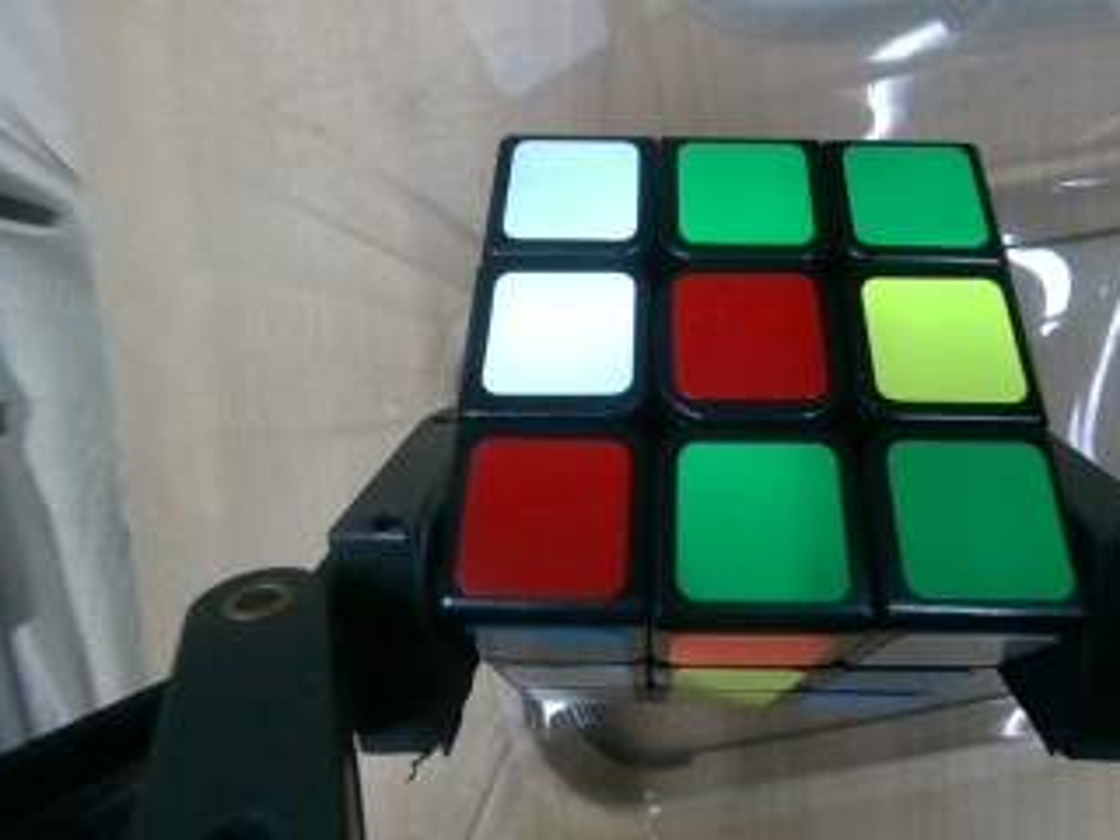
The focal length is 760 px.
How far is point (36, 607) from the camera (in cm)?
19.1
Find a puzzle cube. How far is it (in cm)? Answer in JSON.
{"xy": [754, 376], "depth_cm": 8.0}
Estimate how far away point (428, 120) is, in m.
0.17
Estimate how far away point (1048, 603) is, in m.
0.07
